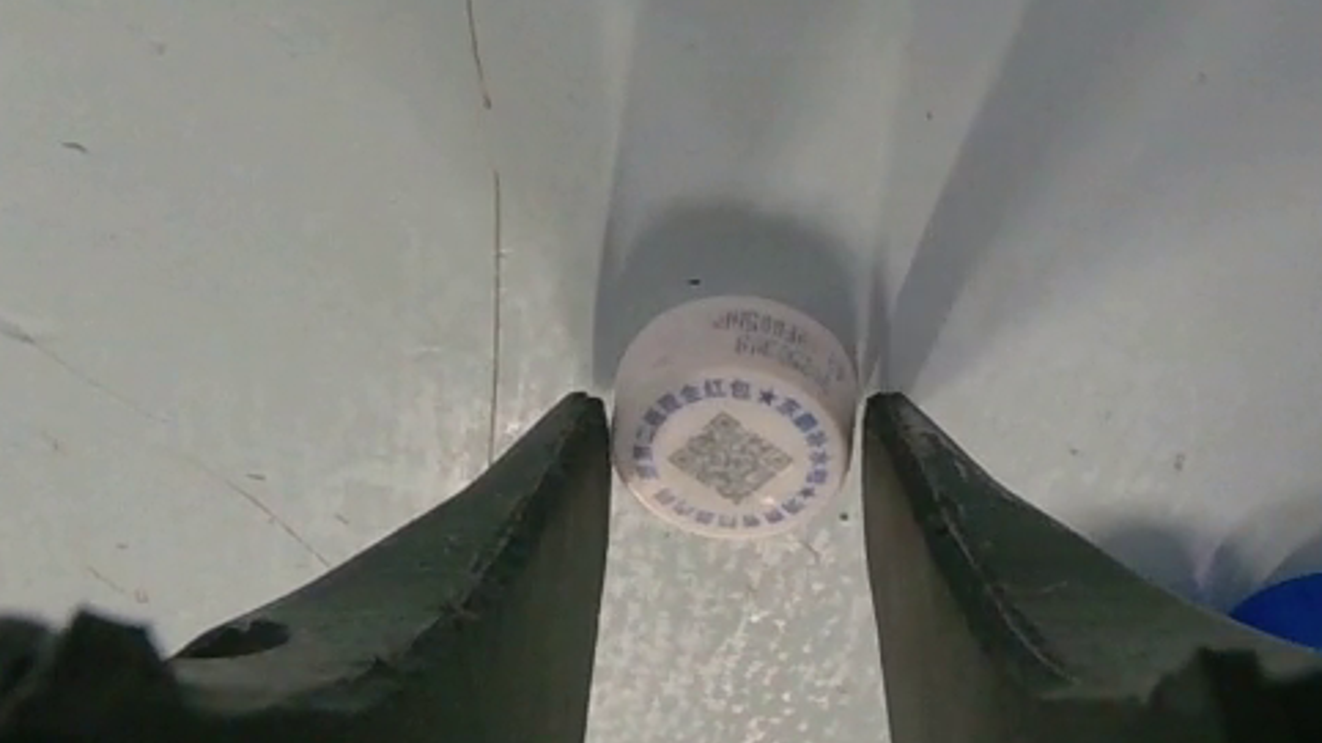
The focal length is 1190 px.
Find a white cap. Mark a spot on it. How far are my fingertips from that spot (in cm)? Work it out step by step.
Where the fingertips would meet: at (730, 418), depth ≈ 14.9 cm
White cap: at (739, 371), depth ≈ 13.9 cm
Ahead = object depth − fingertip depth = 13.9 − 14.9 = -1.0 cm
Right of the fingertips ≈ 0.1 cm
Down from the fingertips ≈ -0.7 cm
Total distance = √(ahead² + right² + down²) = √((-1.0)² + 0.1² + (-0.7)²) = 1.2 cm
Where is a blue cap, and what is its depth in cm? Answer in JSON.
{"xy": [1312, 610], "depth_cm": 16.0}
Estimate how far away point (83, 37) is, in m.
0.13
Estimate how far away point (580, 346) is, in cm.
15.0
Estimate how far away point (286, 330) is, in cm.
15.2
